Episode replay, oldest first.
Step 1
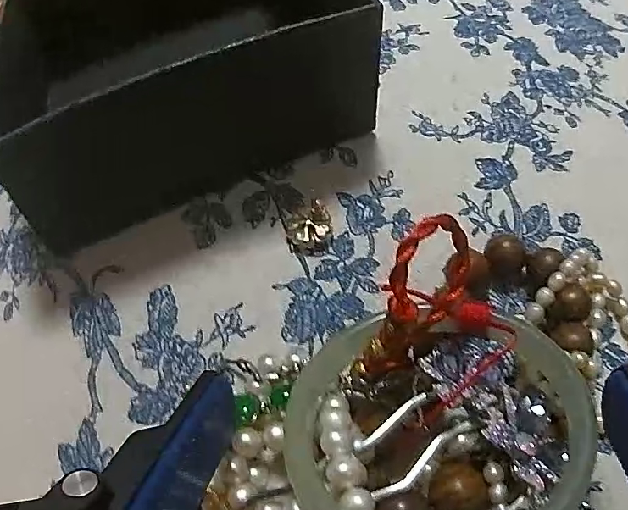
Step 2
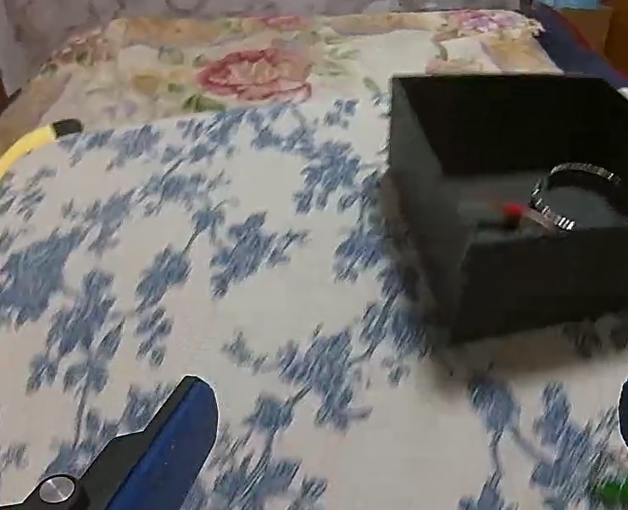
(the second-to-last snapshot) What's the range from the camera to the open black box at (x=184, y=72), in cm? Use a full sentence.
The open black box at (x=184, y=72) appears at a camera distance of 13.6 cm.
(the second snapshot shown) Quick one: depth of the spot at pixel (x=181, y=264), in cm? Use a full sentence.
The camera depth at the spot at pixel (x=181, y=264) is 24.4 cm.
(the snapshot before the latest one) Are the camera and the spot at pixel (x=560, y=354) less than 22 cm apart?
yep
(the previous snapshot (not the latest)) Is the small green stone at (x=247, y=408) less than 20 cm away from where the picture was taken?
yep
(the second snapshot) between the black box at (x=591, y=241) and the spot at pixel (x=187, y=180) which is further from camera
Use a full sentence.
Of the black box at (x=591, y=241) and the spot at pixel (x=187, y=180), the one sitting further away is the spot at pixel (x=187, y=180).
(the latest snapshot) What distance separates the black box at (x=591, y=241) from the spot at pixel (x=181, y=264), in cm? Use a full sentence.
The straight-line distance between the black box at (x=591, y=241) and the spot at pixel (x=181, y=264) is 17.9 cm.
